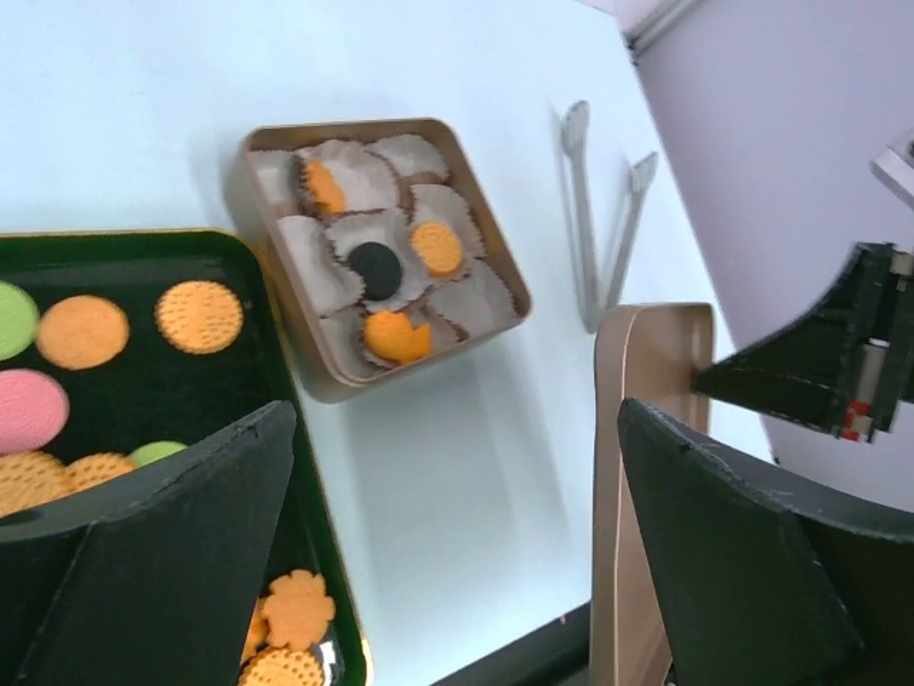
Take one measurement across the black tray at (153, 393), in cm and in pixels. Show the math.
Actual size ≈ 12.7 cm
Edges: (126, 231), (158, 439)
Size in pixels = √((158 − 126)² + (439 − 231)²) = 210 px
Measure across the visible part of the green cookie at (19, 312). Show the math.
Actual size ≈ 3.5 cm
Edges: (19, 289), (19, 352)
Size in pixels = 352 − 289 = 63 px
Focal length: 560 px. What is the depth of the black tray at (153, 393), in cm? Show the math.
Depth = focal length × actual size / size in pixels = 560 × 12.7 / 210 = 33.9 cm
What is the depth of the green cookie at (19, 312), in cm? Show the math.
Depth = focal length × actual size / size in pixels = 560 × 3.5 / 63 = 31.1 cm
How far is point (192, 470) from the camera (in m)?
0.10
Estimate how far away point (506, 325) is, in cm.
44.8
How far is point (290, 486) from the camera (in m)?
0.36
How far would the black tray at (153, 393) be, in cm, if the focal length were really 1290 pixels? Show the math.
Depth = focal length × actual size / size in pixels = 1290 × 12.7 / 210 = 78.0 cm
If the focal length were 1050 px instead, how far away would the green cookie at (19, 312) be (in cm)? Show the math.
Depth = focal length × actual size / size in pixels = 1050 × 3.5 / 63 = 58.3 cm
